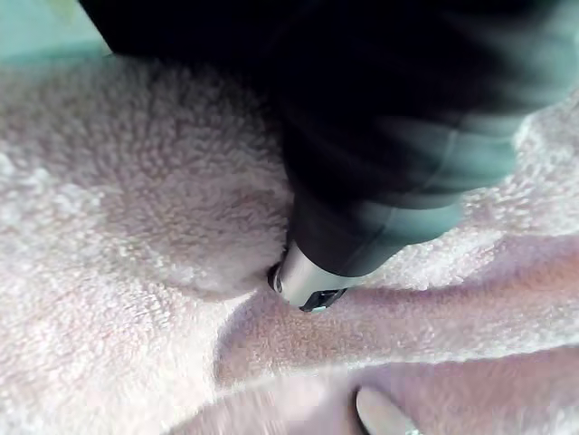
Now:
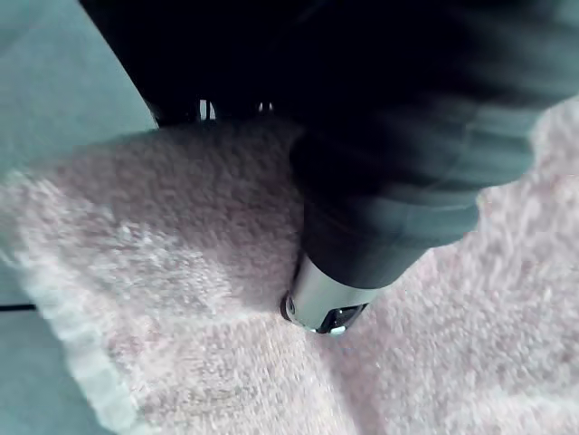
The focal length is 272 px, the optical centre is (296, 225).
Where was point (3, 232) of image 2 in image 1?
out of view
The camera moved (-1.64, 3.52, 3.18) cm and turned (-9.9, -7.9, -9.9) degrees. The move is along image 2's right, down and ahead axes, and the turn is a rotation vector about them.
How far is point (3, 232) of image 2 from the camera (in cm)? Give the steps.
In image 1: out of view, so can't triangulate
Estimated depth ≈ 11.6 cm
